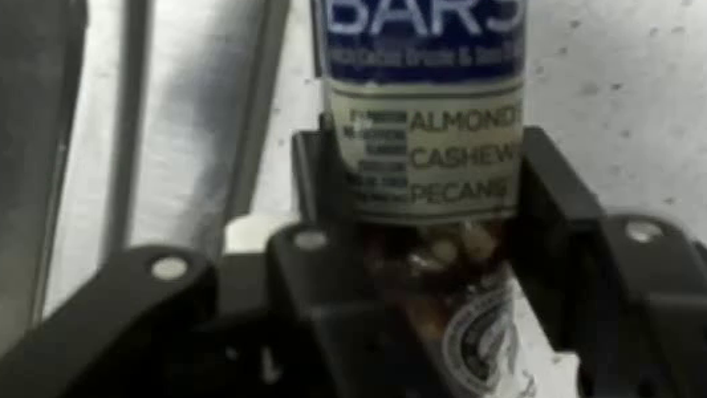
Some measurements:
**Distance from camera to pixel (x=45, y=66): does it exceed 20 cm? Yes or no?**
Yes.

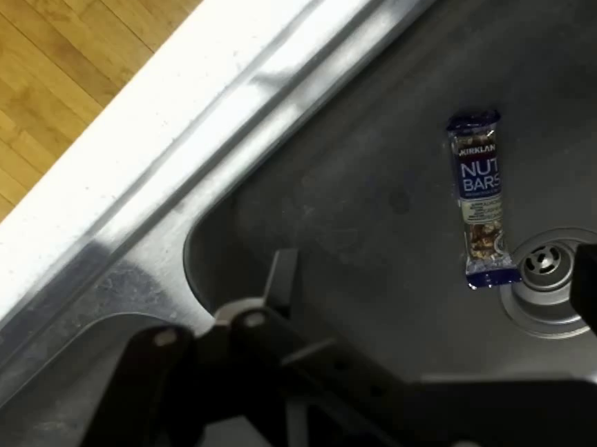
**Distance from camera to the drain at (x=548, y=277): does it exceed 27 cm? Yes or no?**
Yes.

